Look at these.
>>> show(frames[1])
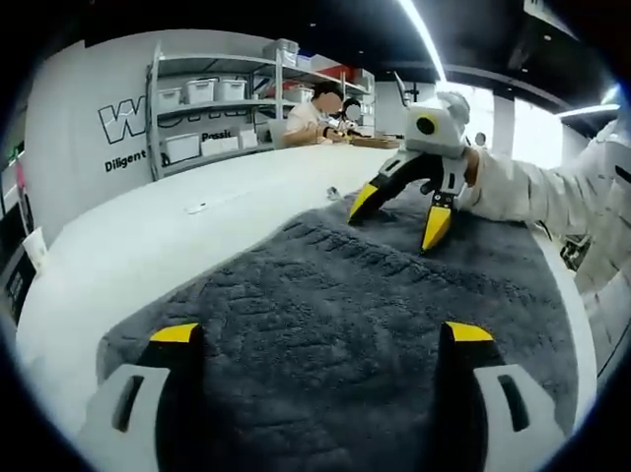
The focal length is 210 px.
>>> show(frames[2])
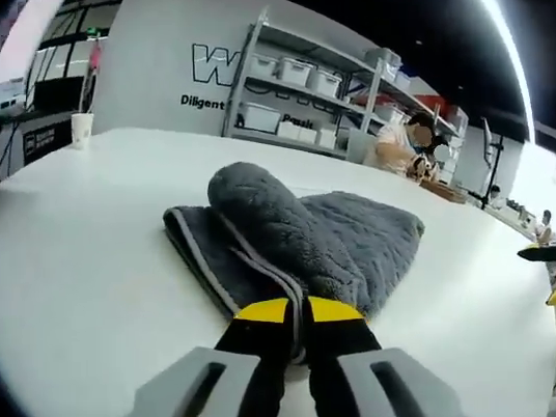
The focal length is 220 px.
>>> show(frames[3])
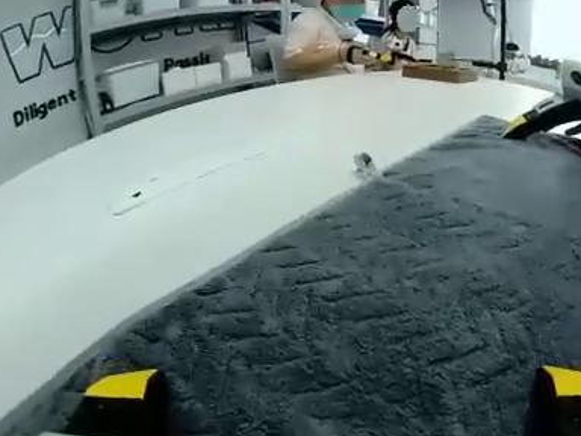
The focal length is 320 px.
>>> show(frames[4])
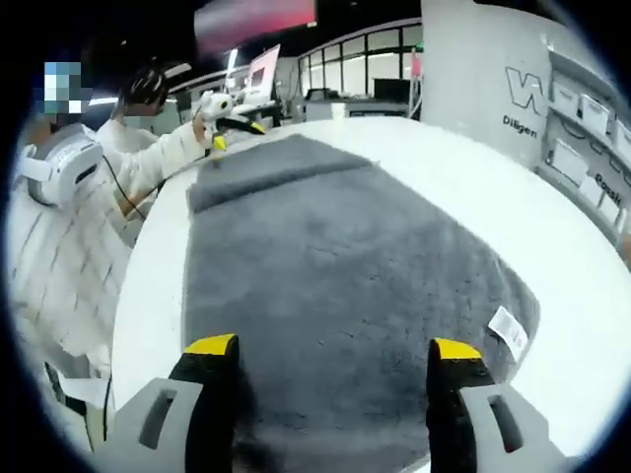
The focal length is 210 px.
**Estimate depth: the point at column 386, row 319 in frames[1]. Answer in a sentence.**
The depth is 12.1 cm.

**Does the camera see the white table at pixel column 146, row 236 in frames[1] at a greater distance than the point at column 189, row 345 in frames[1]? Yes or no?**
Yes

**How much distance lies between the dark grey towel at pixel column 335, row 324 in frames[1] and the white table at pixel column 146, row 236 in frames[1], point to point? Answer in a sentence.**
I get 28.4 cm.

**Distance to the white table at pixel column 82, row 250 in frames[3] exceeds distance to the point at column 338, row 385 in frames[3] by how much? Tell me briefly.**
Approximately 11.4 cm.

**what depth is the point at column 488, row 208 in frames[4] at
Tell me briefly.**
About 27.6 cm from the camera.

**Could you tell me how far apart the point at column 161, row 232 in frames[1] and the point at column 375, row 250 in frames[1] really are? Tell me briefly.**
roughly 28.3 cm

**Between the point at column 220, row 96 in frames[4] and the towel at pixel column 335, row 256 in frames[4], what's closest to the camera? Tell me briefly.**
Closer: the towel at pixel column 335, row 256 in frames[4]

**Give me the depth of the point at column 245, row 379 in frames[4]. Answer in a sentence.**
The point at column 245, row 379 in frames[4] sits about 11.9 cm away.

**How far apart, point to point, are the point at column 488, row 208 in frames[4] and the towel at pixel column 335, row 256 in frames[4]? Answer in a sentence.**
That's roughly 28.9 cm.

